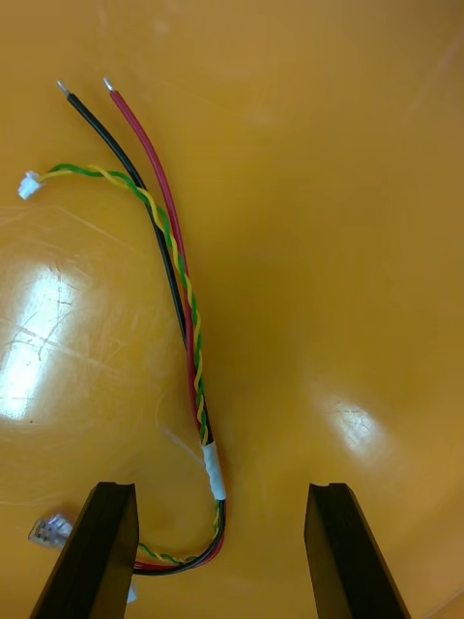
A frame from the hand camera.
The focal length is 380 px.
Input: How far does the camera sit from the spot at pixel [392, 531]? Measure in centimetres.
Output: 14.0cm from the camera.
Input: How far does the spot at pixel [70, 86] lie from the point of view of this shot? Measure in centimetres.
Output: The spot at pixel [70, 86] sits about 8.4cm away.
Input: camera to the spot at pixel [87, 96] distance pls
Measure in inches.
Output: 3.4in.
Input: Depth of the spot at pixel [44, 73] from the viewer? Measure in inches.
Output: Its depth is about 3.3in.
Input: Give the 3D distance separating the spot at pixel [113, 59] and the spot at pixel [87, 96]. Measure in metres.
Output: Straight line: 0.010m.
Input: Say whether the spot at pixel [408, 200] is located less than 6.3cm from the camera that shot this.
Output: no
